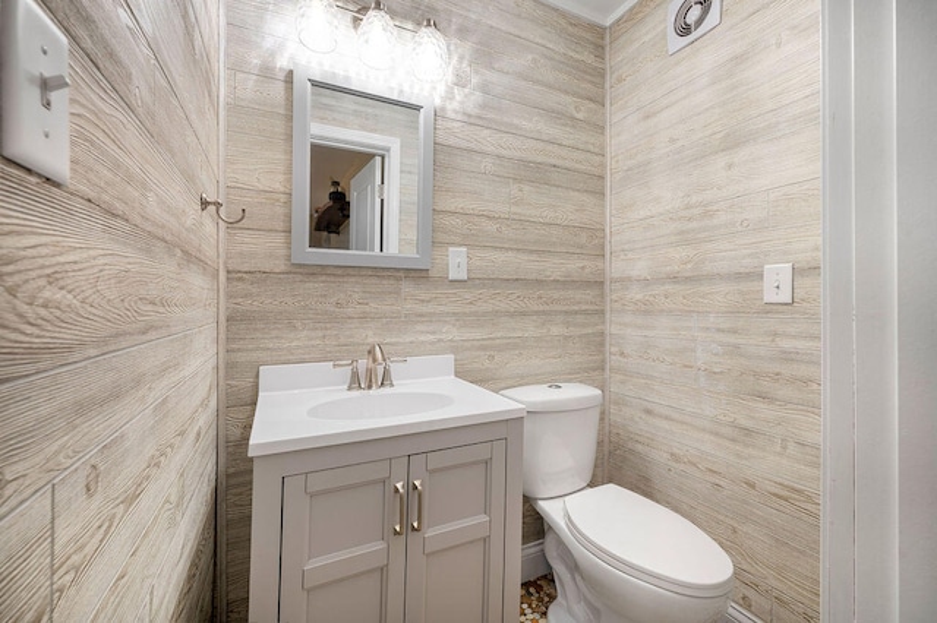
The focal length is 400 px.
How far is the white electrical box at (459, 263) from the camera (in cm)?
152.1
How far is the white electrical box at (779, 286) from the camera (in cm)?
120.6
